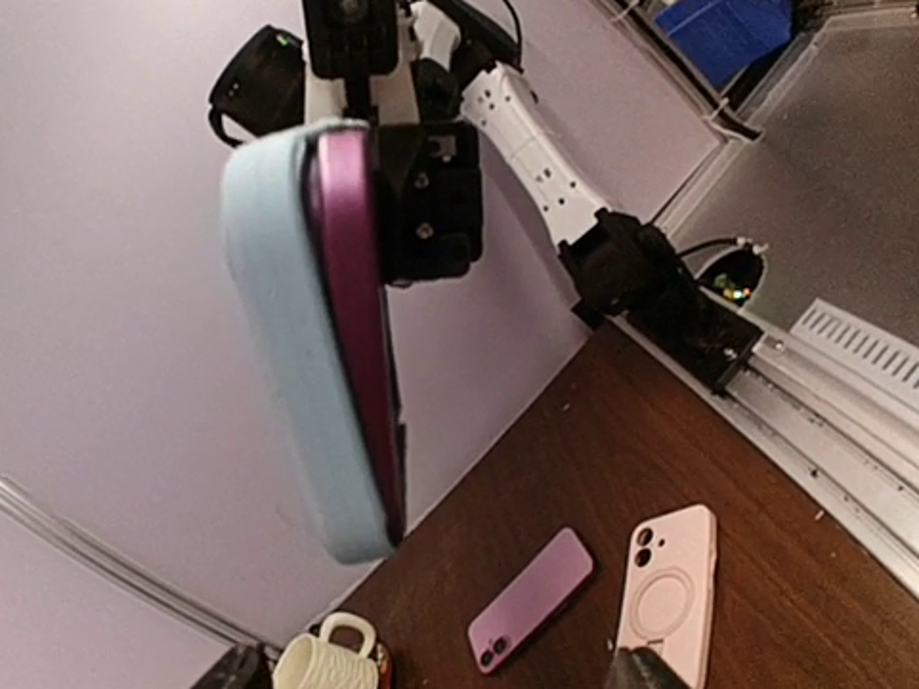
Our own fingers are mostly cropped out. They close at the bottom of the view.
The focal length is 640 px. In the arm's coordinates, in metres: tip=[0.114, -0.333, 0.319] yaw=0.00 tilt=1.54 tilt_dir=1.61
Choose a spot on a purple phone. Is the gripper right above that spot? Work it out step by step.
Purple phone: at (339, 195)
Where the gripper would land: below the image
Error right in the image ≈ 0.044 m
Error up in the image ≈ 0.029 m
Image right, in the arm's axes = (cos(yaw), sin(yaw)) = (cos(0.00), sin(0.00)) = (1.000, 0.000)
Image up, in the arm's axes = (-sin(yaw), cos(yaw)) = (0.000, 1.000)
Move = error right × image right + error up × image up = 0.044 × (1.000, 0.000) + 0.029 × (0.000, 1.000) = (0.044, 0.029) m
Target = tip + move = (0.114, -0.333) + (0.044, 0.029) = (0.158, -0.304) m
Length of the move = √(0.044² + 0.029²) = 0.053 m
Lined up (within 0.02 m)? 0.053 ≥ 0.02, so no
